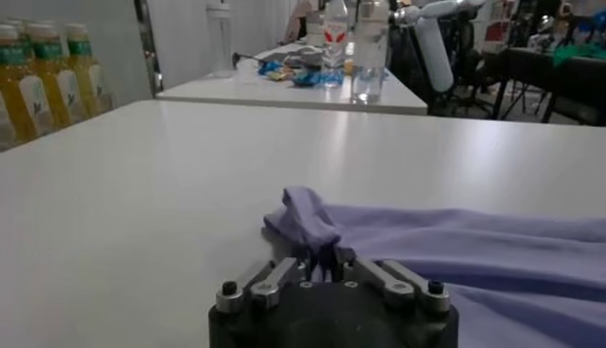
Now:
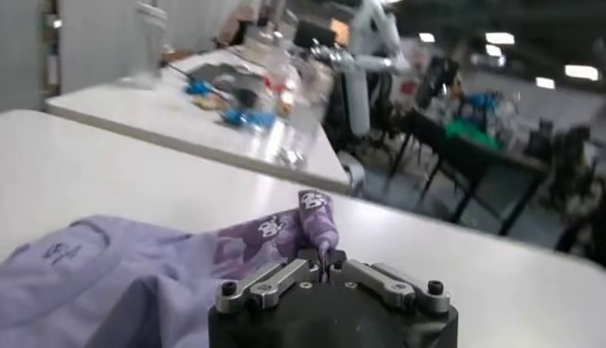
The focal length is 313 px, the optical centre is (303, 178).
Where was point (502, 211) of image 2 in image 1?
out of view
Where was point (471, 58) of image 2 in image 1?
out of view
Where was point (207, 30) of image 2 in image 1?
[274, 37]
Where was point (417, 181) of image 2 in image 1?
hidden
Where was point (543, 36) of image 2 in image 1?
out of view
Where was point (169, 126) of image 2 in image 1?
[249, 94]
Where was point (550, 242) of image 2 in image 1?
out of view
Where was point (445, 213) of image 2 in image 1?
hidden
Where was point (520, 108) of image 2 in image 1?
out of view
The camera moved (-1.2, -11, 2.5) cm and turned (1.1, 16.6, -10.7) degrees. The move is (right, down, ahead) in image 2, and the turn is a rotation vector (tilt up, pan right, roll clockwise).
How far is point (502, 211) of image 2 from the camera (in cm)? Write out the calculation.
In image 1: out of view, so can't triangulate
Depth by eye ≈ 246.1 cm
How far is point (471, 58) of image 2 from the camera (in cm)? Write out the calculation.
In image 1: out of view, so can't triangulate
Depth by eye ≈ 647.5 cm
